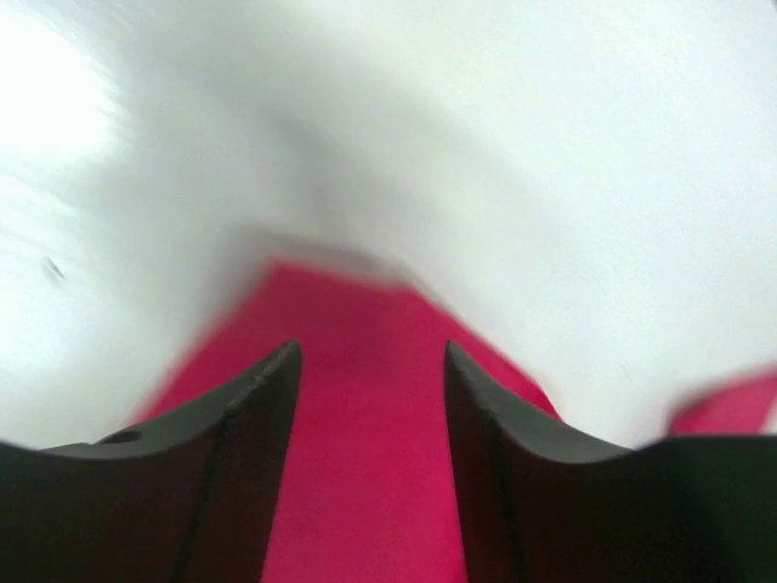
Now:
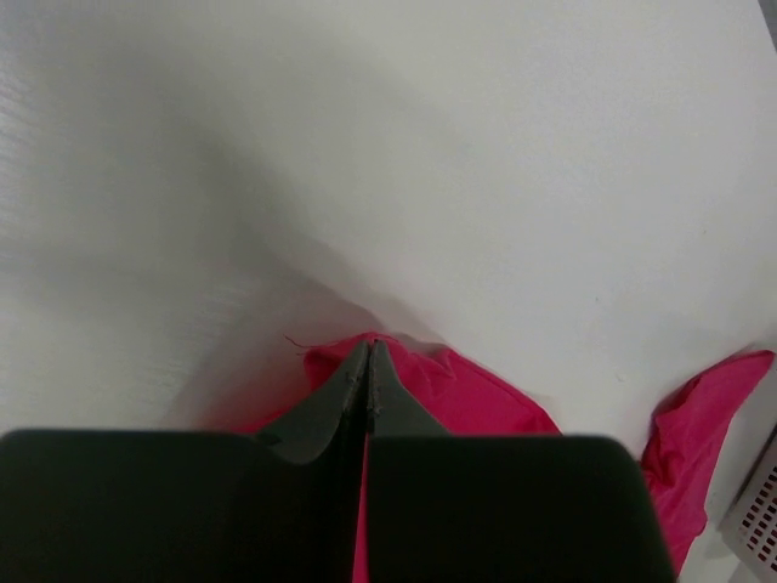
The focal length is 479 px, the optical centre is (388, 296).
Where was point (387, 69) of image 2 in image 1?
[390, 47]
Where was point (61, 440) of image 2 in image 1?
on the gripper
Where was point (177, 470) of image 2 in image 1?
on the gripper
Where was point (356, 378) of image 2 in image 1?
on the gripper
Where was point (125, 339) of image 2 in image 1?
[156, 255]
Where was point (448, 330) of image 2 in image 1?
[442, 292]
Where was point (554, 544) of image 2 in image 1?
on the gripper
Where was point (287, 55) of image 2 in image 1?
[302, 30]
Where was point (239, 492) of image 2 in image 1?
on the gripper
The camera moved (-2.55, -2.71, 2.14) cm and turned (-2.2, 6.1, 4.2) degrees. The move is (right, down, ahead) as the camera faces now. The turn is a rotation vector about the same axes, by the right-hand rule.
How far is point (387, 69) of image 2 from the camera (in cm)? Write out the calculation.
In image 1: (390, 47)
Lens distortion: small
Without the rotation = (390, 47) rotated by (2.2, -6.1, -4.2) degrees = (319, 24)
Parallax in x = 319 - 387 = -68 px
Pixels from centre = 319 - 388 = -69 px
Depth = (focal length * move right - pixels from centre * move ahead) / parallax = (479 * (-2.55) - (-69) * 2.14) / (-68) = (-1221.45 - (-147.66)) / (-68) = -1073.79 / (-68) = 15.8 cm
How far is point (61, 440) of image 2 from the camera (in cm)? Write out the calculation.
In image 1: it moves with the camera, so can't triangulate
Depth by eye: about 3.4 cm
